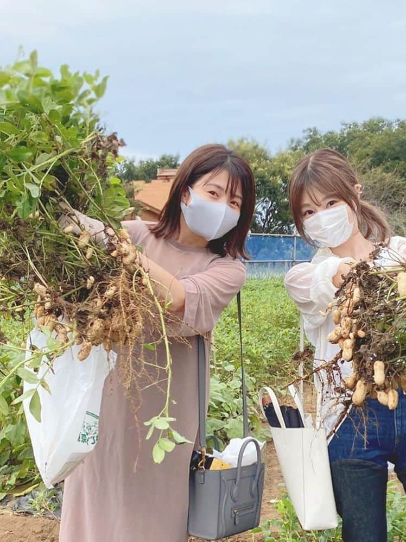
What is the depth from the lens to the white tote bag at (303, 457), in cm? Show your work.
Opposite edges: (288, 386), (333, 529)
Actual size across the line of sight ≈ 39.8 cm
Size in the image = sqrt((333 - 288)^2 + (529 - 386)^2) = 150 px
Focal length ≈ 680 px
Depth = focal length * actual size / size in the image = 680 * 39.8 / 150 = 180.4 cm
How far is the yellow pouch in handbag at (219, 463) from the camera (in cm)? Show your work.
Opposite edges: (210, 466), (231, 468)
Actual size across the line of sight ≈ 5.8 cm
Size in the image = sqrt((231 - 210)^2 + (468 - 466)^2) = 21 px
Depth = focal length * actual size / size in the image = 680 * 5.8 / 21 = 187.8 cm
